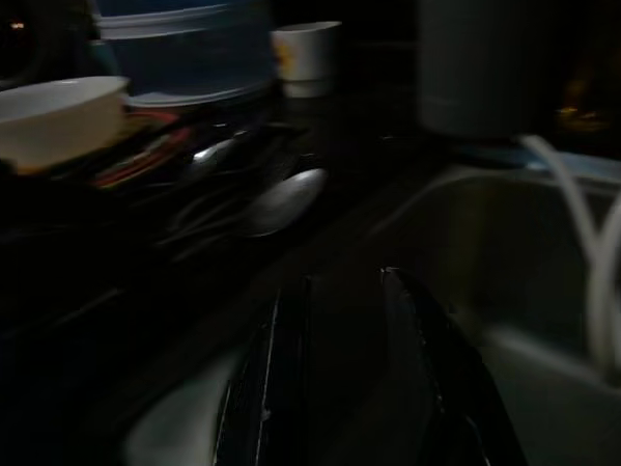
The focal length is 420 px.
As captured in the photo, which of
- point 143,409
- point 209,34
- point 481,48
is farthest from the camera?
point 209,34

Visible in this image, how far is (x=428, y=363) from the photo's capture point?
2.85 inches

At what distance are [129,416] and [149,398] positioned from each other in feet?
0.037

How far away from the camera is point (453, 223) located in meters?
0.369

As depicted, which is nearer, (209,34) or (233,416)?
(233,416)

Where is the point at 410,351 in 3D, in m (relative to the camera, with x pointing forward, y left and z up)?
(0.079, -0.019, -0.022)

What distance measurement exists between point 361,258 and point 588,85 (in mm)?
239

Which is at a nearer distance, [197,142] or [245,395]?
[245,395]

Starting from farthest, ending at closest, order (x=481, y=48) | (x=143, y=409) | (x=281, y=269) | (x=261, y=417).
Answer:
1. (x=481, y=48)
2. (x=281, y=269)
3. (x=143, y=409)
4. (x=261, y=417)

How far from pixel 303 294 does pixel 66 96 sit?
447 mm

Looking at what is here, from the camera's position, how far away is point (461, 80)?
1.108 ft

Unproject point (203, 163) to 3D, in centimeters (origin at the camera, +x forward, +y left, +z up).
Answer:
(32.8, 8.5, 5.6)

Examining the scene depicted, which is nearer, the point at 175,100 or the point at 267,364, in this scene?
the point at 267,364

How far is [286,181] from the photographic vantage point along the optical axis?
0.941ft

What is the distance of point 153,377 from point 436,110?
1.016 ft

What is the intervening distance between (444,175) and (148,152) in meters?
0.258

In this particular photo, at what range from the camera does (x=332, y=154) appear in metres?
0.360

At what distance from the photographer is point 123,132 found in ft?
1.232

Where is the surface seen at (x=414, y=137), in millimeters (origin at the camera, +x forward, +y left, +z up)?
(378, -95, 89)

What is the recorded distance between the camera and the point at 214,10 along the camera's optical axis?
482 millimetres

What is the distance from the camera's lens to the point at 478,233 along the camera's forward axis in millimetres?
373

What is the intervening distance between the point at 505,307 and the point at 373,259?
7.04 inches

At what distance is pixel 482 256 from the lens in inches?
15.13
